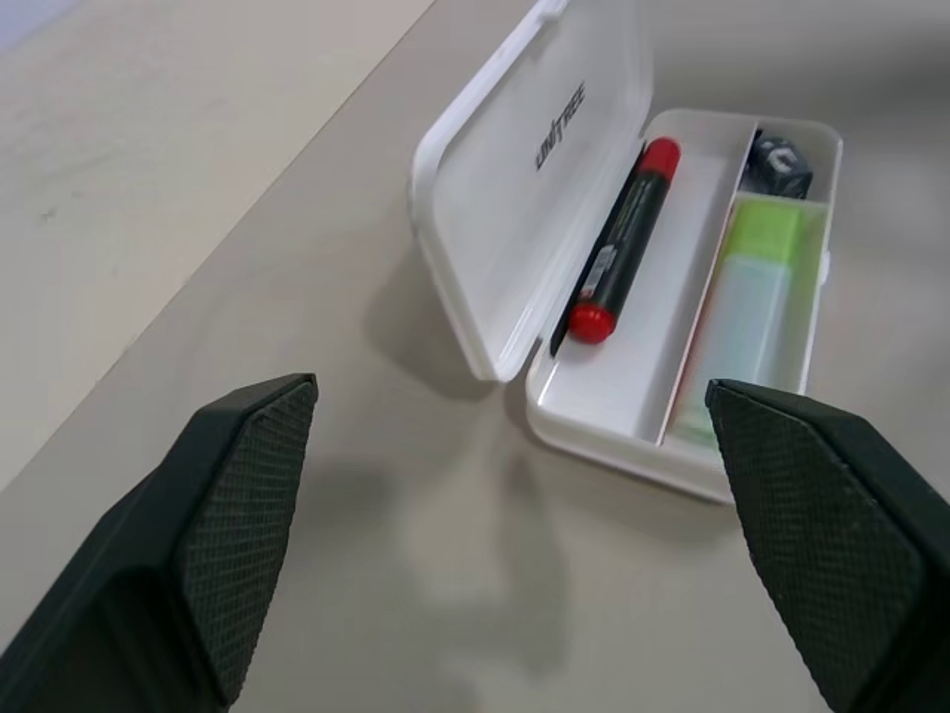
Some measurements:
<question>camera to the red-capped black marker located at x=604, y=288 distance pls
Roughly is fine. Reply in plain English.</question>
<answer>I'd estimate 21 cm.</answer>
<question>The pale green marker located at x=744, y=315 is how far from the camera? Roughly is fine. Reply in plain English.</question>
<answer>It's 20 cm away.</answer>
